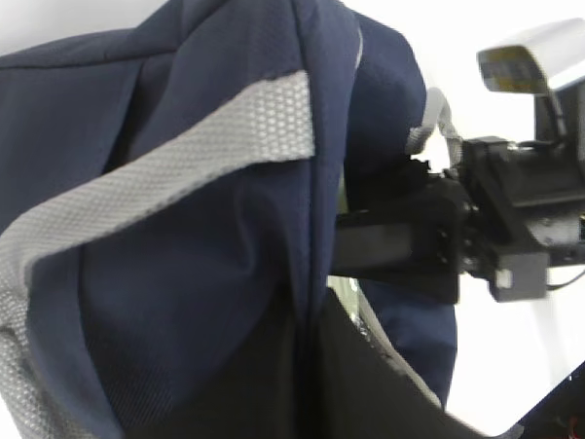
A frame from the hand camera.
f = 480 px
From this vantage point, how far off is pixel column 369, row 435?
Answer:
60 millimeters.
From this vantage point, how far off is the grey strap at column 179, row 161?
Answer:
106 millimeters.
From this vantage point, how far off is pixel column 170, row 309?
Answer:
132 millimeters.
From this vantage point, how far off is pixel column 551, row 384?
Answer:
447 millimeters.
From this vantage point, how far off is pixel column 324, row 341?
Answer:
90 millimeters.
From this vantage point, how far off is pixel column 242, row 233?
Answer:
123 millimeters.
